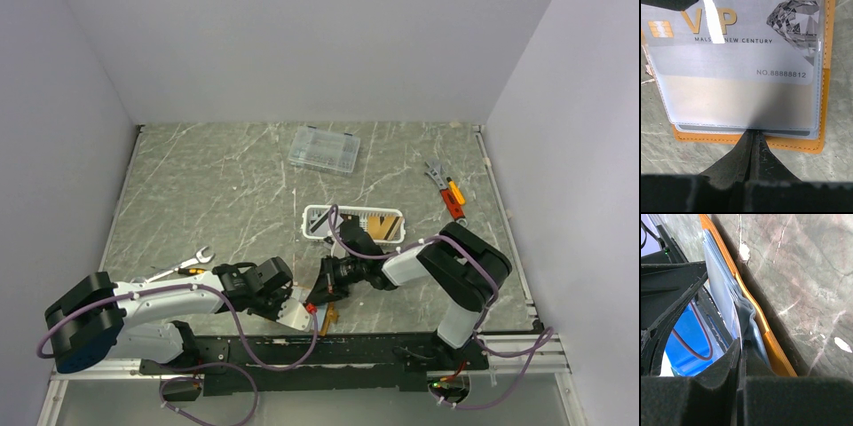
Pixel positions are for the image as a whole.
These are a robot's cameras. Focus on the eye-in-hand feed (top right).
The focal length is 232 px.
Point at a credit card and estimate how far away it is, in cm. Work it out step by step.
Location: (737, 48)
Endpoints: (647, 54), (822, 59)
Size in the image = √((822 − 647)² + (59 − 54)²) = 175 px
True size ≈ 9.1 cm
Distance = focal length × true size ÷ size in the image = 232 × 9.1 ÷ 175 = 12.1 cm
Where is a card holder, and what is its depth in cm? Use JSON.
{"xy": [747, 103], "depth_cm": 13.0}
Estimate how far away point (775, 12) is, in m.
0.104
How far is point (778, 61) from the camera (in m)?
0.115
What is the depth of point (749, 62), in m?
0.117
